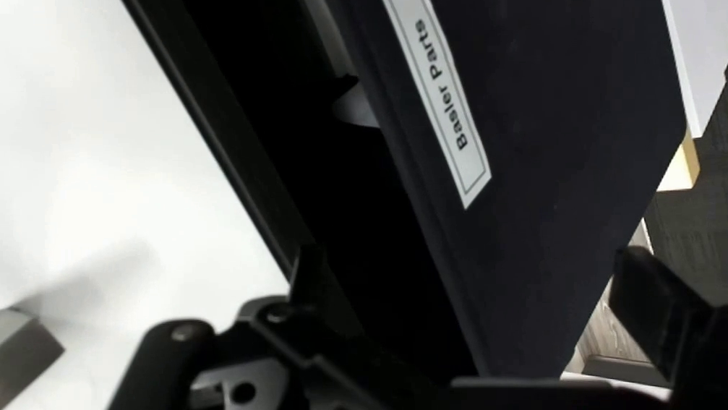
The z-distance from the camera to point x=632, y=85 is 34.4 centimetres.
The 3D distance between point x=422, y=11 and point x=112, y=228 comes to 12.9 centimetres.
Looking through the camera, point x=173, y=71 is about 18.0 centimetres away.
Depth comparison of point x=606, y=231 and point x=422, y=11: the farther is point x=606, y=231.
Of point x=3, y=194 and point x=257, y=172, the one farther from the camera is point x=257, y=172.
The camera is separated from point x=112, y=228 by 17.1 centimetres.
